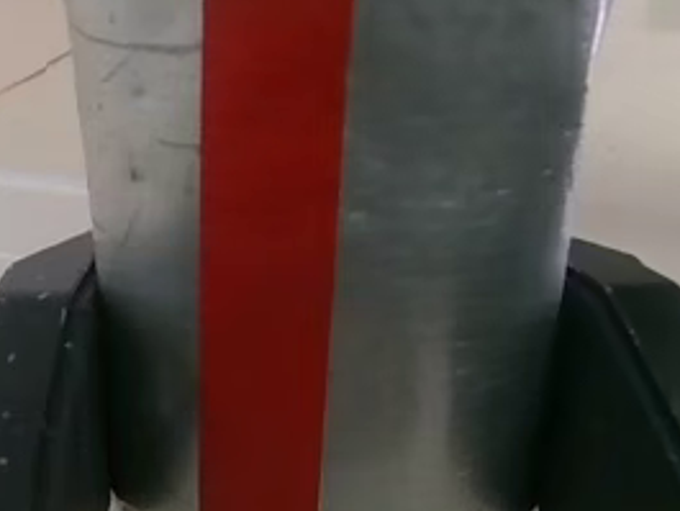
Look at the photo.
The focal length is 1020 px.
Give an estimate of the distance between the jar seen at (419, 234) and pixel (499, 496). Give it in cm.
Around 2.8 centimetres
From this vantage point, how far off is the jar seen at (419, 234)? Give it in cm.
Around 7.1 centimetres
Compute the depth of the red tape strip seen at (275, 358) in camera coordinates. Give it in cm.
Around 7.3 centimetres
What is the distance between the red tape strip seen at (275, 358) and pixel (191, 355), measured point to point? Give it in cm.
Around 0.8 centimetres
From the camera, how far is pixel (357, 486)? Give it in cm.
Around 8.0 centimetres
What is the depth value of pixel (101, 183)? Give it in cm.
Around 7.6 centimetres
